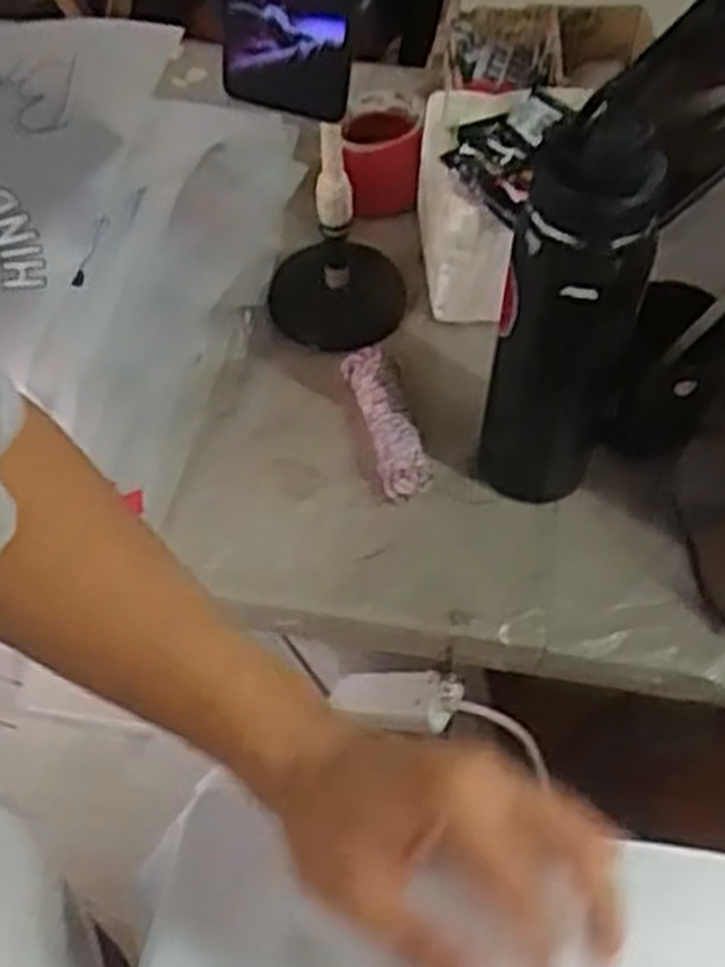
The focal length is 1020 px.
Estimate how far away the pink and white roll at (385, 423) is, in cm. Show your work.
Endpoints: (359, 350), (412, 496)
Actual size ≈ 11.2 cm
Size in the image = √((412 − 359)² + (496 − 350)²) = 155 px
Distance from the camera = focal length × actual size / size in the image = 1020 × 11.2 / 155 = 73.7 cm
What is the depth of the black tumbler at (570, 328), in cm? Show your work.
Endpoints: (608, 104), (527, 502)
Actual size ≈ 24.9 cm
Size in the image = √((608 − 527)² + (502 − 104)²) = 406 px
Distance from the camera = focal length × actual size / size in the image = 1020 × 24.9 / 406 = 62.6 cm
